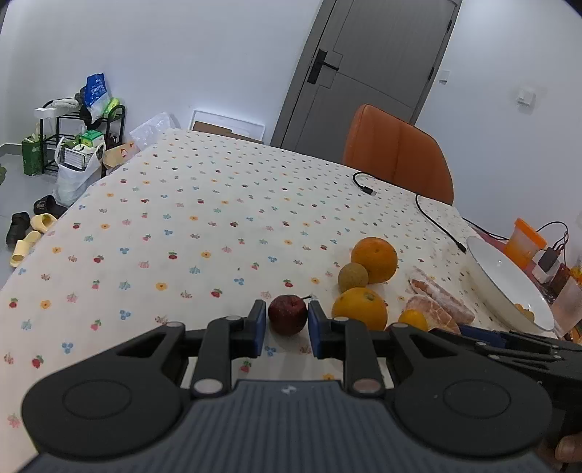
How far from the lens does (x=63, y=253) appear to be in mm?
140

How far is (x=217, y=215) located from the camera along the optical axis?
245 millimetres

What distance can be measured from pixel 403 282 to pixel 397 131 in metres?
0.605

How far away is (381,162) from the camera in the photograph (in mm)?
679

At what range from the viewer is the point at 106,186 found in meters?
0.219

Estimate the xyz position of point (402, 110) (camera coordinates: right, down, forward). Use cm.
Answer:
(75.6, -88.7, 154.1)

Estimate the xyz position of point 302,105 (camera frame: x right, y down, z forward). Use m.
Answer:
(0.076, -0.830, 1.486)

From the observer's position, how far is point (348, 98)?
148.3 cm

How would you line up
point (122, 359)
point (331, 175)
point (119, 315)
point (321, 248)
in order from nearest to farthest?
point (122, 359) < point (119, 315) < point (321, 248) < point (331, 175)

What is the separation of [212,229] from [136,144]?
4.690 ft

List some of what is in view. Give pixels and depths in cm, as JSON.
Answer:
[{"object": "oranges", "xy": [359, 307], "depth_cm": 16.2}, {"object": "red apple", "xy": [287, 313], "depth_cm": 14.6}]

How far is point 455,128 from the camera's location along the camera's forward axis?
122.1 centimetres

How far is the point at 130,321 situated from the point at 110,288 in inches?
1.14

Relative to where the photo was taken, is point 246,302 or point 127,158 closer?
point 246,302

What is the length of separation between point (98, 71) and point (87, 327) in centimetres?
188.9

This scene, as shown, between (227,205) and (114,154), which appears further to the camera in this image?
(114,154)

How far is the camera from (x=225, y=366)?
0.225ft

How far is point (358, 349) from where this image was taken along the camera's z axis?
0.256ft
